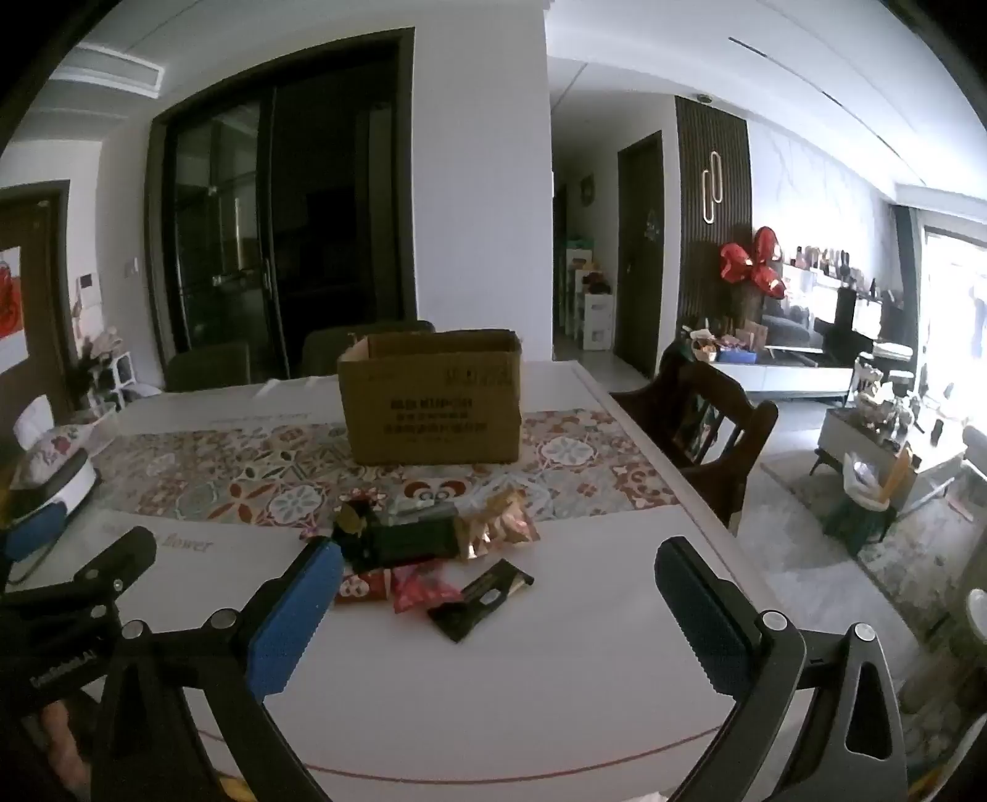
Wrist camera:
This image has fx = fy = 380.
Input: If the camera moved only as far as the patterned tile runner at [580, 466] is away, would it still fall short of the dark green packet at [488, 591]?
Output: no
Input: If the camera's view of one object were obstructed by the other after lining them up, which would be getting obstructed, the patterned tile runner at [580, 466] or the dark green packet at [488, 591]?
Output: the patterned tile runner
